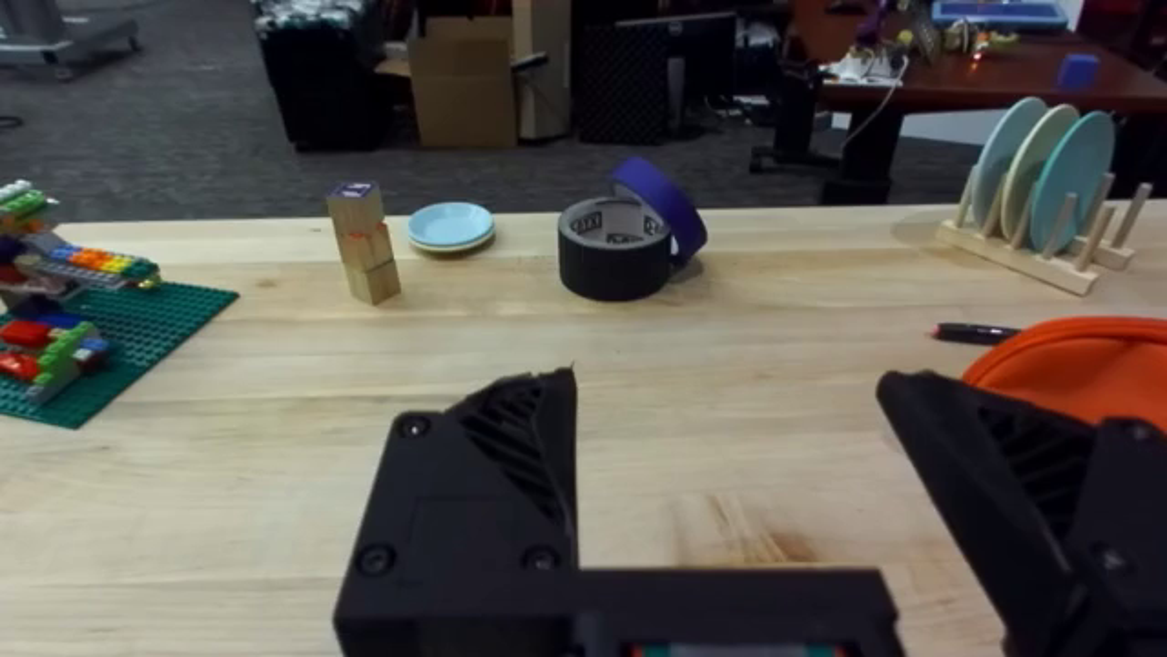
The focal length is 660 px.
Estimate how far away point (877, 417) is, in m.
0.42
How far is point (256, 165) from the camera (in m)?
3.07
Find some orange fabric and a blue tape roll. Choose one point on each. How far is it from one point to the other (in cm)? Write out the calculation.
Orange fabric: pixel (1080, 365), depth: about 33.2 cm
Blue tape roll: pixel (642, 183), depth: about 51.5 cm
Difference in the image plane: about 24.1 cm
Depth difference = 51.5 - 33.2 = 18.3 cm
Distance = sqrt(difference in the image plane^2 + depth difference^2) = sqrt(24.1^2 + 18.3^2) = 30.3 cm
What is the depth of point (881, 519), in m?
0.36
